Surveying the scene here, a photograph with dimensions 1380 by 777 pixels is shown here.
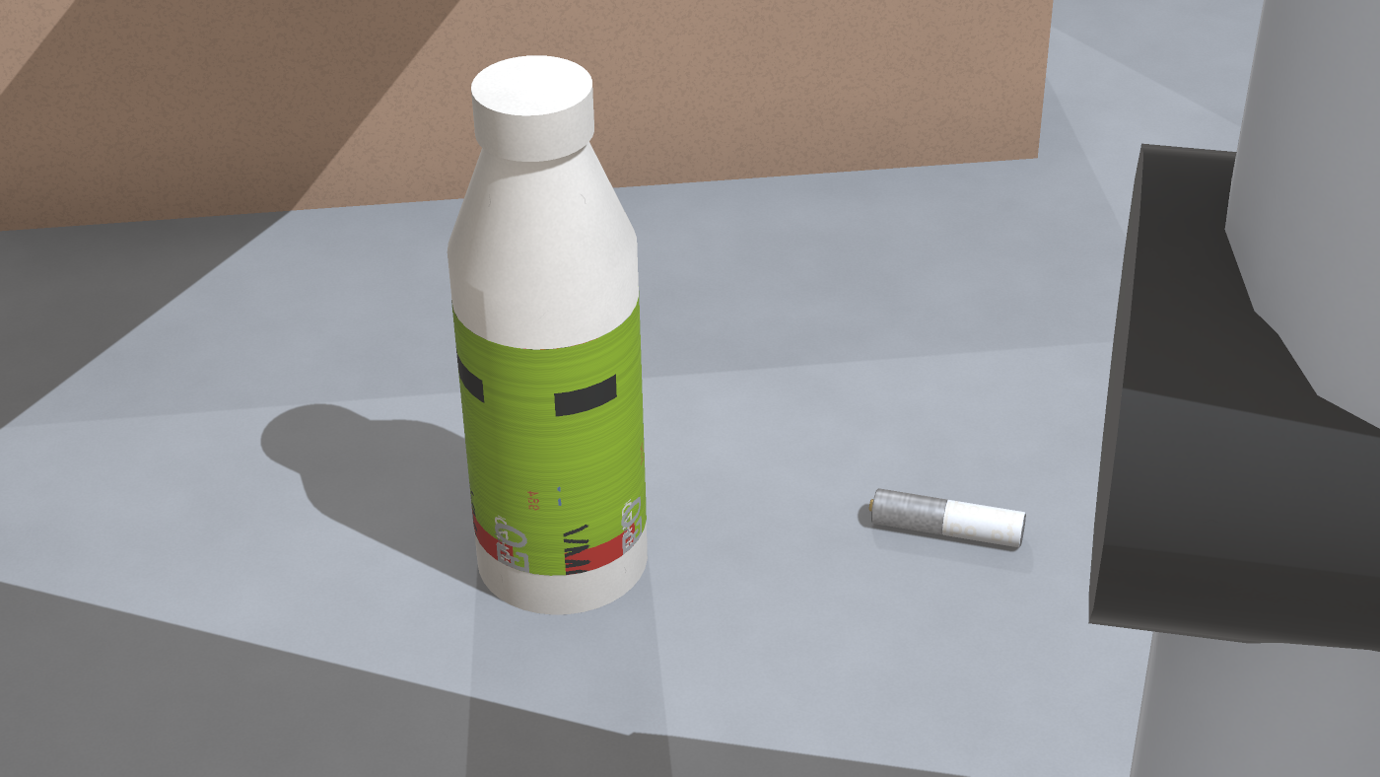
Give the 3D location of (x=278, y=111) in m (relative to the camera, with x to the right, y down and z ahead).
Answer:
(-0.144, -0.096, 0.755)

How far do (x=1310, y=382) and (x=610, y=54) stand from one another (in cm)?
45.7

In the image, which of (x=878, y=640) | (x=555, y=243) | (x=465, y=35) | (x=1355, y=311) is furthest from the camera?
(x=465, y=35)

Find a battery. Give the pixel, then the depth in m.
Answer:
(947, 518), 0.628 m

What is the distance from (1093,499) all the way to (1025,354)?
74 millimetres

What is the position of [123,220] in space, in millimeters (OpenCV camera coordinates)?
(-203, -60, 775)

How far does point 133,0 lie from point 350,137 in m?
0.088

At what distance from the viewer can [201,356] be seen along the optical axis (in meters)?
0.710

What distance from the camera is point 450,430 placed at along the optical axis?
2.223 ft

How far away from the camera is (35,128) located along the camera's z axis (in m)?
0.749

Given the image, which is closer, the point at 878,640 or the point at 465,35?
the point at 878,640

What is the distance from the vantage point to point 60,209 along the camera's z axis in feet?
2.523

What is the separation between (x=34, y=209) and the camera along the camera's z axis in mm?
768

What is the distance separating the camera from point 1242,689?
14.87 inches

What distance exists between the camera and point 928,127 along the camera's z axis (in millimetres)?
788

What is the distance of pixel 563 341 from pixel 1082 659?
170 mm

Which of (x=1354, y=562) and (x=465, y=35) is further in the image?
(x=465, y=35)

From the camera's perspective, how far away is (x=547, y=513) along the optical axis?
1.927 ft
